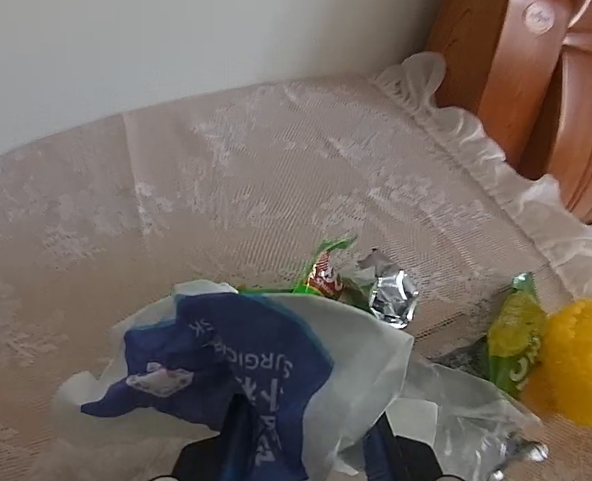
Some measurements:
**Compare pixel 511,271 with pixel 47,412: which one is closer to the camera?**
pixel 47,412

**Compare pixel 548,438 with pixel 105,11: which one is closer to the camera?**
pixel 548,438

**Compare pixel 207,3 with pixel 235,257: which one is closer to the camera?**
pixel 235,257

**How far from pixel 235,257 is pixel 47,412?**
about 14.2 cm

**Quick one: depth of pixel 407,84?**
about 42.4 cm

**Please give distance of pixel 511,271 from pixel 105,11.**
about 37.3 cm

